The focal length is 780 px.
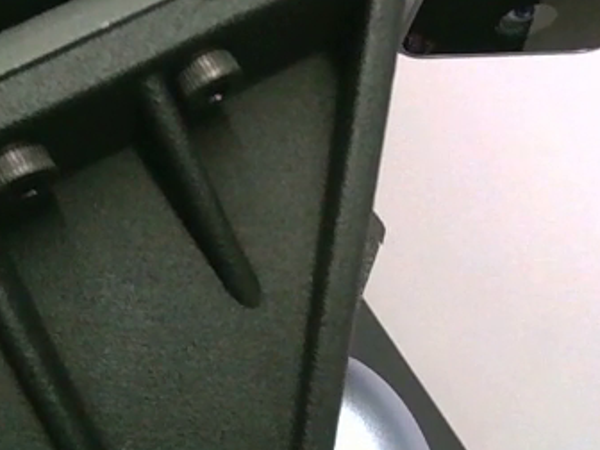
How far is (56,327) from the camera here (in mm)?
78

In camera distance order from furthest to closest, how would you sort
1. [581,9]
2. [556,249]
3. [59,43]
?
[556,249] → [581,9] → [59,43]

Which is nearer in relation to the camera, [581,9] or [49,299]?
[49,299]

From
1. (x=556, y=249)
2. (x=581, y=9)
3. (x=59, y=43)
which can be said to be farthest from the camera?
(x=556, y=249)

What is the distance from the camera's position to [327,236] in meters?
0.08

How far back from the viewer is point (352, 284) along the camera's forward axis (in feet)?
0.27

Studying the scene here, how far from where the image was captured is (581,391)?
681mm

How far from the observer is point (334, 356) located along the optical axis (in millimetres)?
83

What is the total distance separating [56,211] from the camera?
79mm

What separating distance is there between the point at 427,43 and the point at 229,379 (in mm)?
83

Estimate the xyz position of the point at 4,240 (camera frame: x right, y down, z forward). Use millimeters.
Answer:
(-30, 2, 76)

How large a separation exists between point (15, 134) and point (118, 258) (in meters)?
0.02

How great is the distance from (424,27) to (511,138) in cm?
60.9

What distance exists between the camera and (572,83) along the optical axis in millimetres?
686

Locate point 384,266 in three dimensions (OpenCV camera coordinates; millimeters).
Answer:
(85, 42, 799)

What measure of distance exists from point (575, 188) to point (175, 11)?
658 millimetres

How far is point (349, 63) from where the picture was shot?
8.4 centimetres

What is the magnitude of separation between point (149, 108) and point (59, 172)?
0.01 m

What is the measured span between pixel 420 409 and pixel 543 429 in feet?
0.35

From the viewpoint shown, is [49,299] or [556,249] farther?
[556,249]

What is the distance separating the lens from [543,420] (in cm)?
70.0

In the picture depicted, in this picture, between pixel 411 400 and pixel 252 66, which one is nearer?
pixel 252 66

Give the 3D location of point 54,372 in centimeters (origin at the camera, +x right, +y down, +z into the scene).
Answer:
(-2.4, 1.5, 7.6)
